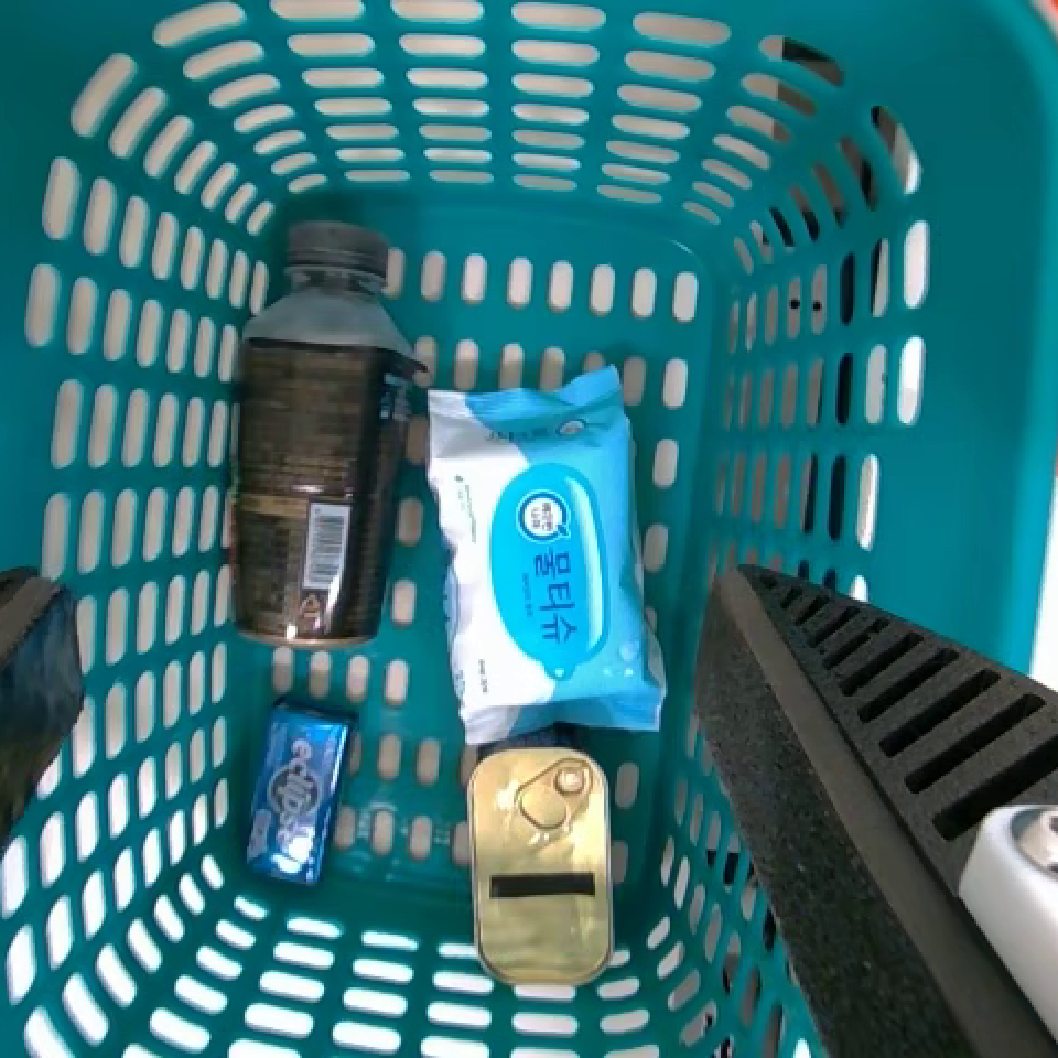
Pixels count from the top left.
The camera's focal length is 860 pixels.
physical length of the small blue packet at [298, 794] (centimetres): 7.6
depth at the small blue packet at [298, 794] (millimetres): 382
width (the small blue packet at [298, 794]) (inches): 1.4
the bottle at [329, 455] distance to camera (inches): 12.7
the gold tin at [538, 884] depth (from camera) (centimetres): 35.0
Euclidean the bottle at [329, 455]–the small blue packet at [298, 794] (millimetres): 160
